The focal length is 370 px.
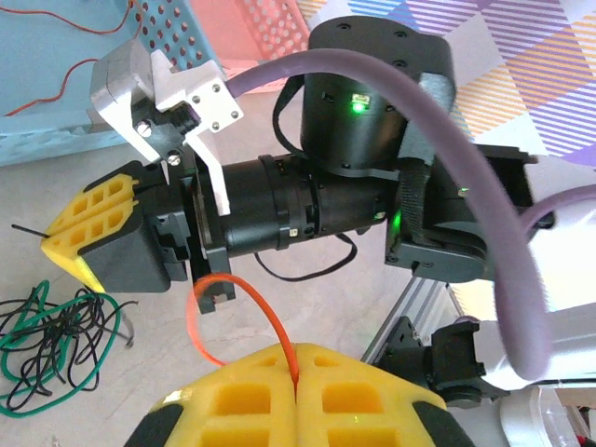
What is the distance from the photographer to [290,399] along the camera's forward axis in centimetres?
6.4

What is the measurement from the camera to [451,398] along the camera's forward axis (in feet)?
1.34

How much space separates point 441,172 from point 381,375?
17.1cm

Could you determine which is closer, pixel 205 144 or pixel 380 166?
pixel 205 144

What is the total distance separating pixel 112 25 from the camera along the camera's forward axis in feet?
1.20

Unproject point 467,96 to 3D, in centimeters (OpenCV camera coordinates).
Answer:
(29.8, -21.8, 61.7)

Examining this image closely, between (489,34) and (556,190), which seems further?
(489,34)

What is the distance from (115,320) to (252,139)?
27.6 cm

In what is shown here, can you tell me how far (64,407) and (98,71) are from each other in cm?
22.1

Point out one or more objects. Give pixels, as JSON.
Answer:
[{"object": "orange cable", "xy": [269, 311]}]

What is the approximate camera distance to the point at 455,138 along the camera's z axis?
0.08 metres

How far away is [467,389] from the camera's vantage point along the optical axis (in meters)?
0.40

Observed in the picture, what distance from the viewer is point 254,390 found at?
70 mm

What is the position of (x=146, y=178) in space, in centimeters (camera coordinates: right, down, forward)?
(-8.1, -2.6, 20.3)

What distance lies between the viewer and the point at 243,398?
2.80 inches

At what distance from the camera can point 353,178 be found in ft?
0.69

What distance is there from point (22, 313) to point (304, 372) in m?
0.25

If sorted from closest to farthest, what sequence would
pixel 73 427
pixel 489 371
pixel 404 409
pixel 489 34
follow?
pixel 404 409
pixel 73 427
pixel 489 371
pixel 489 34
